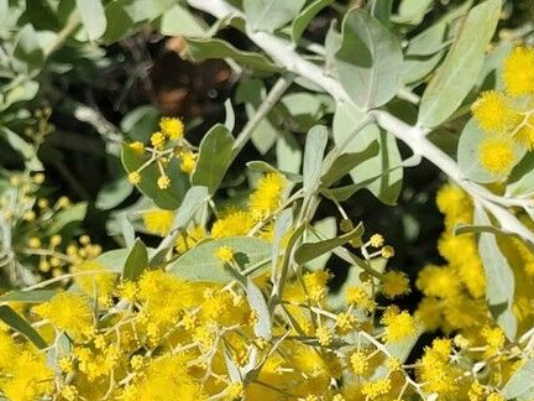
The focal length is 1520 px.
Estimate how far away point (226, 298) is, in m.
0.32
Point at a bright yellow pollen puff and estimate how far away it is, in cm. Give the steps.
Location: (69, 313)
Opposite edges: (37, 305), (94, 322)
Size in the image = √((94 - 37)² + (322 - 305)²) = 59 px
Physical size ≈ 1.3 cm
Depth = focal length × physical size / size in the image = 1520 × 1.3 / 59 = 33.5 cm
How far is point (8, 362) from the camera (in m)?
0.34
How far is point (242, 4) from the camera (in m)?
0.39
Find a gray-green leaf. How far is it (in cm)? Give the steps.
Location: (497, 280)
Opposite edges: (478, 209), (511, 338)
Size in the image = √((511 - 478)² + (338 - 209)²) = 133 px
Physical size ≈ 3.3 cm
Depth = focal length × physical size / size in the image = 1520 × 3.3 / 133 = 37.7 cm
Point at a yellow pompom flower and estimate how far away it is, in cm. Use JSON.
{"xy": [524, 72], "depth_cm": 33.1}
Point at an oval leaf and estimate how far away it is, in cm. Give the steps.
Location: (211, 264)
Opposite edges: (168, 269), (270, 251)
Size in the image = √((270 - 168)² + (269 - 251)²) = 104 px
Physical size ≈ 2.3 cm
Depth = focal length × physical size / size in the image = 1520 × 2.3 / 104 = 33.6 cm
